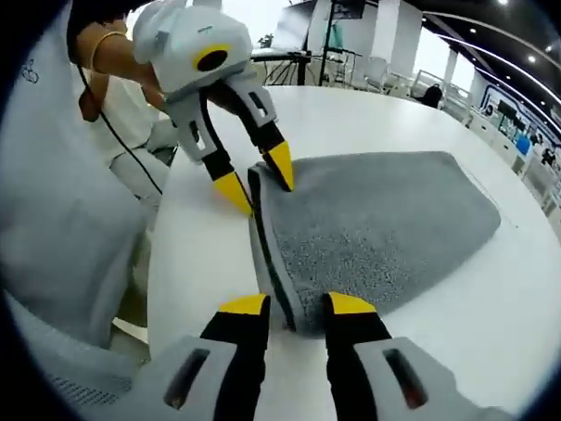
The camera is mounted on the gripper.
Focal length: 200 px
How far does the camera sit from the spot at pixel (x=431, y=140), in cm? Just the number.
35.4

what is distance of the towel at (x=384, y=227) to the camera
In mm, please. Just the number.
165

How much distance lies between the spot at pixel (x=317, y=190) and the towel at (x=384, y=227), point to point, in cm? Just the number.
7.5

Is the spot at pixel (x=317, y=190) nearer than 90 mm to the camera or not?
no

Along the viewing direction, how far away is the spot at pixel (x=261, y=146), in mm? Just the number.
172

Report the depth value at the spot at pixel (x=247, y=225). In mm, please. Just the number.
180

